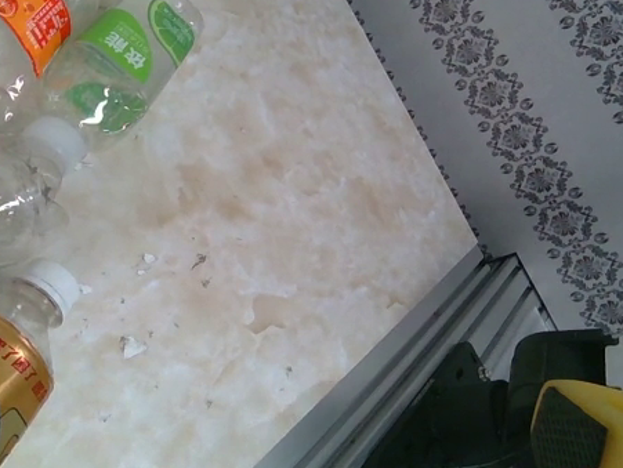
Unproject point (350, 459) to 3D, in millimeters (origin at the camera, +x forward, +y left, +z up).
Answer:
(399, -27, -160)

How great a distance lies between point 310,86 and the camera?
53.1cm

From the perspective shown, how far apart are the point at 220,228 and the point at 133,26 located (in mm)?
147

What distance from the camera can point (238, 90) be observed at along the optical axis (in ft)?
1.48

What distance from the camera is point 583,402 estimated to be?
8.7cm

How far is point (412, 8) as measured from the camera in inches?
27.32

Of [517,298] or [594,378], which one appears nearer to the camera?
[594,378]

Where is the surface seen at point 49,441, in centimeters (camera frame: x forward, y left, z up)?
(26.0, 12.9, -10.2)

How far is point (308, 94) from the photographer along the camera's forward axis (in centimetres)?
52.4

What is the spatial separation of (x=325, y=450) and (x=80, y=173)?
9.84 inches

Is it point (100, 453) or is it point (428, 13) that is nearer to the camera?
point (100, 453)

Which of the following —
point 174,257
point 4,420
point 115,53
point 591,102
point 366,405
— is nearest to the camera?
point 4,420

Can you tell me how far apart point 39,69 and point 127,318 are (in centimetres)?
14.9

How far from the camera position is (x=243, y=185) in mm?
418

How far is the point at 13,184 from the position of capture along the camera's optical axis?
9.50 inches

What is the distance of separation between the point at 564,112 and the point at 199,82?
435 millimetres

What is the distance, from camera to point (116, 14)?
12.33 inches

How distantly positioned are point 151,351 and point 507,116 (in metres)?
0.53

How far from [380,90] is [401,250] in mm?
204

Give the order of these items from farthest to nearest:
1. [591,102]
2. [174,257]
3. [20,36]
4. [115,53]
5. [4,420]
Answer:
[591,102]
[174,257]
[115,53]
[20,36]
[4,420]

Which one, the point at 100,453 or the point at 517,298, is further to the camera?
the point at 517,298

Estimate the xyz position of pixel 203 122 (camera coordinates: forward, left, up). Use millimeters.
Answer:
(410, 83, 86)

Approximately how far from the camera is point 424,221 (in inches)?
23.40
